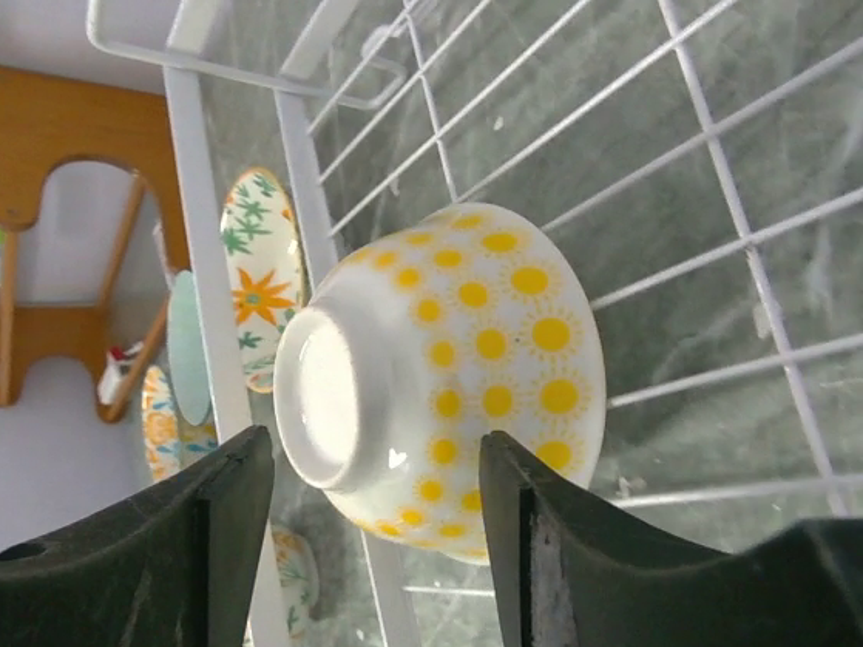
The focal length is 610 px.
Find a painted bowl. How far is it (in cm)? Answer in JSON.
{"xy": [451, 332], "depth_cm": 15.6}
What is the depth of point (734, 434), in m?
0.182
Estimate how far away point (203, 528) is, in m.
0.095
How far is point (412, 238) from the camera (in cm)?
17.6
